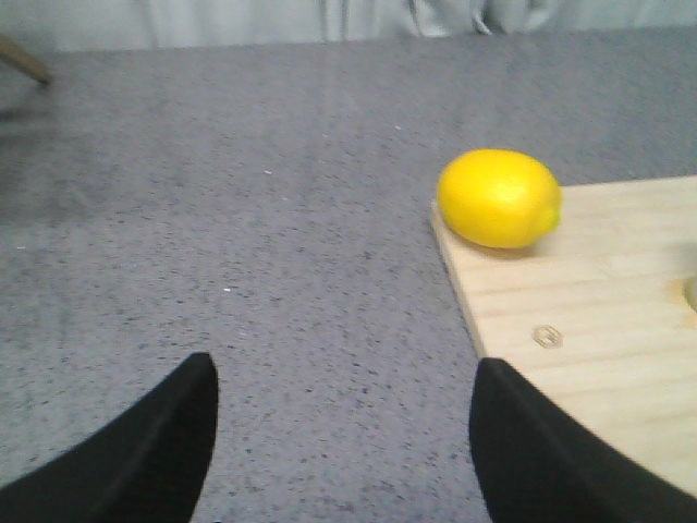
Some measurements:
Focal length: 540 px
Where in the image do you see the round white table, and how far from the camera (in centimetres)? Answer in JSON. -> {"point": null, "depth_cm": null}
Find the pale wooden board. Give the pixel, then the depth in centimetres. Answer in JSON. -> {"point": [588, 328], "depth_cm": 33.5}
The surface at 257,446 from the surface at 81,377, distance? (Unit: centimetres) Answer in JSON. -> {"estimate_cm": 11.8}
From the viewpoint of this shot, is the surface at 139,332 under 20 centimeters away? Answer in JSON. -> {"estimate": false}
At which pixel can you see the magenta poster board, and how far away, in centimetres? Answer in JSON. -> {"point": null, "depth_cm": null}
